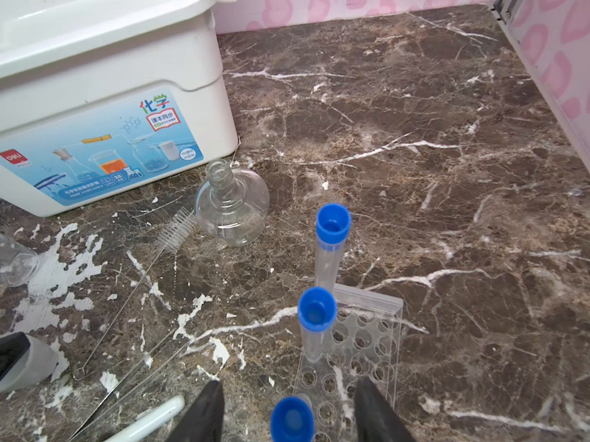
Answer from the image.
Which lateral direction increases the gripper's distance from the blue cap at pixel x=333, y=218?
Answer: left
If the robot picked up the white bin at pixel x=47, y=89, which horizontal direction would it need to carry it to reach the blue cap at pixel x=333, y=218?
Answer: right
If someone dragged the white bin at pixel x=47, y=89 to the blue cap at pixel x=333, y=218, would that drag bring the object closer to the camera or farther from it?
Answer: closer
Where is the white bin at pixel x=47, y=89 vertically in the frame compared to the blue cap at pixel x=333, y=218, up or down?
Answer: up
